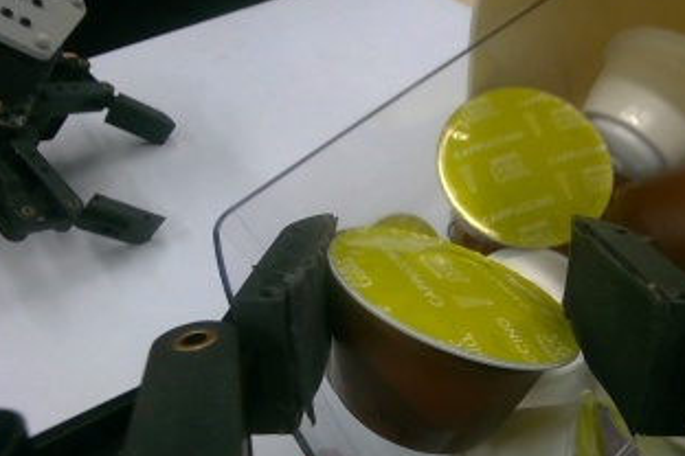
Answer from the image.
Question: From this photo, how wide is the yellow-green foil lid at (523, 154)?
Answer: 5.0 cm.

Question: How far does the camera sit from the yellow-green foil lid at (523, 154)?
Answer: 13.8 cm.

